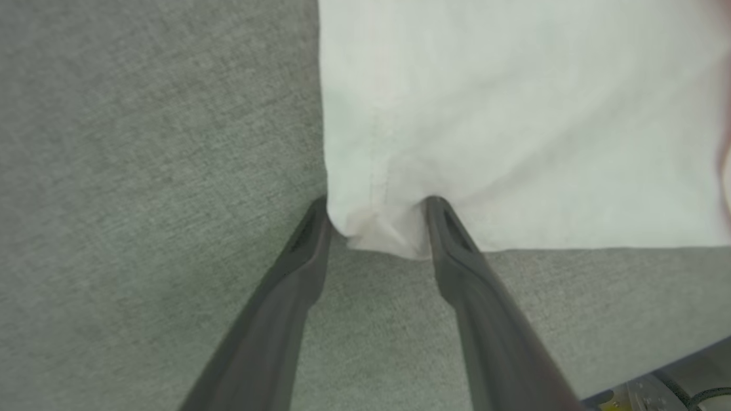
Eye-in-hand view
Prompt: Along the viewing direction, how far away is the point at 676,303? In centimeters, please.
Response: 11.0 centimeters

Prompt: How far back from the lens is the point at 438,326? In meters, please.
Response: 0.107 meters

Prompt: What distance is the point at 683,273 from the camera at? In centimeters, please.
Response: 10.5 centimeters

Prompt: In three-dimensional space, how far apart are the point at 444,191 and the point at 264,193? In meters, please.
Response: 0.051 meters

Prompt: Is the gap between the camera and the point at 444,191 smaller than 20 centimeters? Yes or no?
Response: yes

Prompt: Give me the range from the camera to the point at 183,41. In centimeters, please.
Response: 6.6 centimeters

